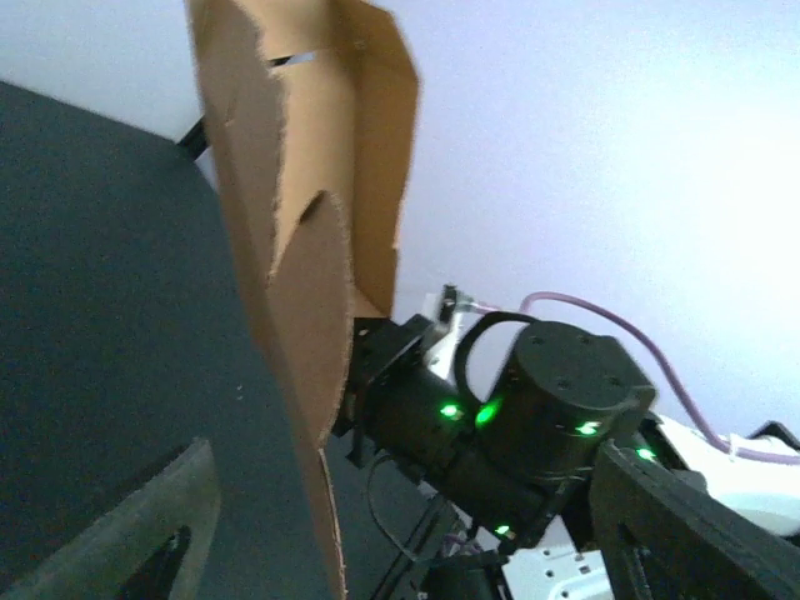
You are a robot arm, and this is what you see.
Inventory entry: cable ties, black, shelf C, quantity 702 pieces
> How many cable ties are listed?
702 pieces
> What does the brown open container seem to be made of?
It seems to be made of cardboard.
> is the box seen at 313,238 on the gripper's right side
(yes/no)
no
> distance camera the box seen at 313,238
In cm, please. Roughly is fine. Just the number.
10
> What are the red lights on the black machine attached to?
The lights on the black machine are green, not red, and they are on its dark rounded housings.
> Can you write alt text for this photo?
A tilted wrist-camera view shows an open brown container beside black robotic equipment on a dark surface.
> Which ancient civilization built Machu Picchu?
The Inca
